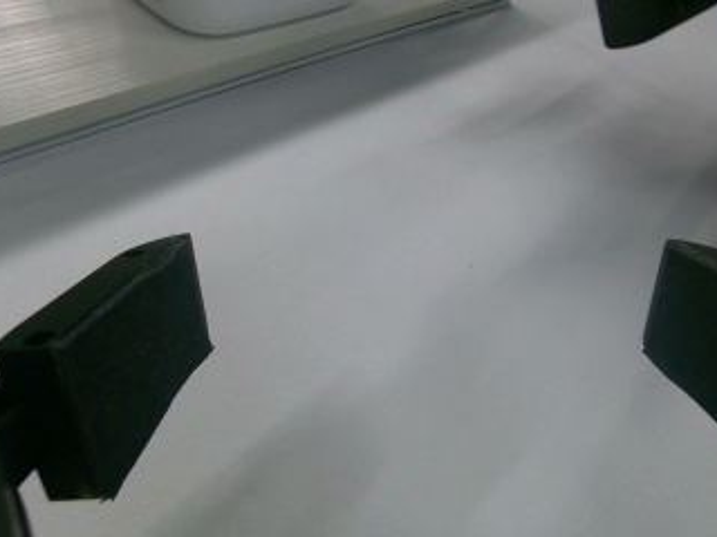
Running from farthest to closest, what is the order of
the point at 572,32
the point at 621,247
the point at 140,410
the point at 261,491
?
the point at 572,32, the point at 621,247, the point at 261,491, the point at 140,410

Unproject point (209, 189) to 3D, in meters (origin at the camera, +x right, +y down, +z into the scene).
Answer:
(-0.058, -0.031, 0.196)

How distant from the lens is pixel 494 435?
0.14m

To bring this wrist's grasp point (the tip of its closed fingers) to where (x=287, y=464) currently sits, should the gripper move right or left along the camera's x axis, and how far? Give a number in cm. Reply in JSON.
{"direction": "left", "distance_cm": 3.7}

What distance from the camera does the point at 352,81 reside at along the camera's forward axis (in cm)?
25.8

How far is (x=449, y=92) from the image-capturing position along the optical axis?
0.26m

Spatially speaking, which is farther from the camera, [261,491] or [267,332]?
[267,332]

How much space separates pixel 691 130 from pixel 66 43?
0.33 meters

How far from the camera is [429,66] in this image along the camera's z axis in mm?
278

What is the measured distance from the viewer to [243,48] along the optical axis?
0.23m

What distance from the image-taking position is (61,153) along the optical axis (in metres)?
0.20

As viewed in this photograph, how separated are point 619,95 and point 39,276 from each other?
0.31 metres

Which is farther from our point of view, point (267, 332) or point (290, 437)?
point (267, 332)

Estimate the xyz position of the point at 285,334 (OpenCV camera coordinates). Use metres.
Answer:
(-0.023, 0.021, 0.158)

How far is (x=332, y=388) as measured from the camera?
0.15 metres

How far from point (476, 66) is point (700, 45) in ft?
0.69

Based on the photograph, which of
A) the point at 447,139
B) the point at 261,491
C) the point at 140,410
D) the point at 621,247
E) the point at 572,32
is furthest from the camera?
the point at 572,32

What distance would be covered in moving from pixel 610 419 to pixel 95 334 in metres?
0.15

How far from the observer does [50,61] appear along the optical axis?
209 millimetres

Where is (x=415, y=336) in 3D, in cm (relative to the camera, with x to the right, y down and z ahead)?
(1.9, 2.3, 16.3)

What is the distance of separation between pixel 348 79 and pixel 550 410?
0.19 metres

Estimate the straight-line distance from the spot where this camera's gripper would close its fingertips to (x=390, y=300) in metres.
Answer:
0.06

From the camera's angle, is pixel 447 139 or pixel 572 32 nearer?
pixel 447 139

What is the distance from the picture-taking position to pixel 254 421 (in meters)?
0.14

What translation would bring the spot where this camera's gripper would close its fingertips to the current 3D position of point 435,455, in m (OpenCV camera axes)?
(0.005, 0.052, 0.027)

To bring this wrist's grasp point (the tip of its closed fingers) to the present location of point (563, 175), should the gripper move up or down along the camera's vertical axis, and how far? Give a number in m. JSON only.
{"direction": "up", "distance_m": 0.047}

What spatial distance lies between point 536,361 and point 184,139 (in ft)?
0.55
